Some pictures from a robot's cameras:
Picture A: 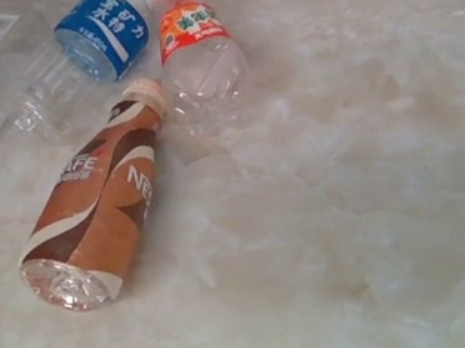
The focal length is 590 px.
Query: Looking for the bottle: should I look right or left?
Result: Left
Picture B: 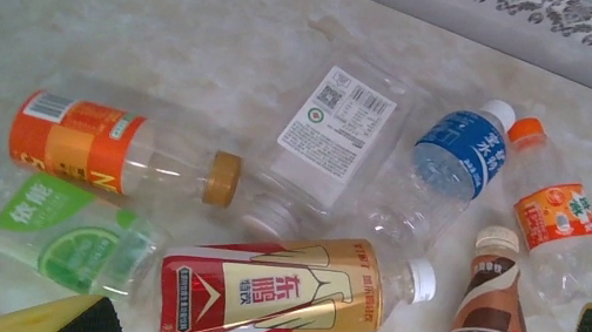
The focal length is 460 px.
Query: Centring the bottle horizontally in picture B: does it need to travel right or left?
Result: Left
